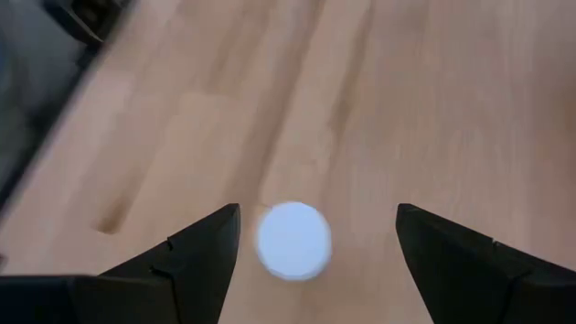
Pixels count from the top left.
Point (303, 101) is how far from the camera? Maybe 24.8 centimeters.
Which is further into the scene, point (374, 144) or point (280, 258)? It would be point (374, 144).
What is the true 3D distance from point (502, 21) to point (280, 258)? Looks like 28.9 centimeters.
